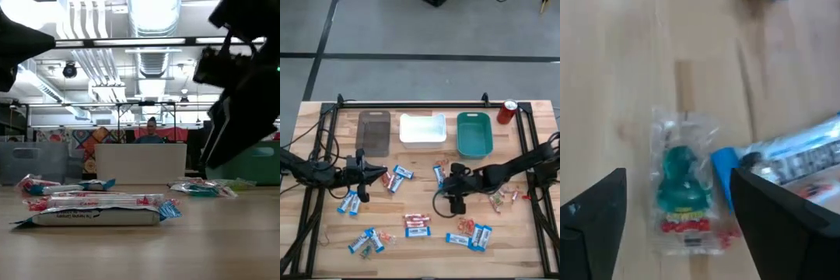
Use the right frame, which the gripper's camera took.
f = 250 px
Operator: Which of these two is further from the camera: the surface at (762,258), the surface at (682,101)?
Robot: The surface at (682,101)
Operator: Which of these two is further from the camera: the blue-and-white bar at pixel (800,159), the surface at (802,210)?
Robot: The blue-and-white bar at pixel (800,159)
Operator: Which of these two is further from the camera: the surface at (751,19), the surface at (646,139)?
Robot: The surface at (751,19)
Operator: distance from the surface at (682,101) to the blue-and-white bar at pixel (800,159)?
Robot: 0.074 metres
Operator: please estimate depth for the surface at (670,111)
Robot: 0.151 metres
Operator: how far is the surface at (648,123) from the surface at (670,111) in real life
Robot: 0.015 metres
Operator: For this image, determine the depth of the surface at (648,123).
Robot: 0.147 metres
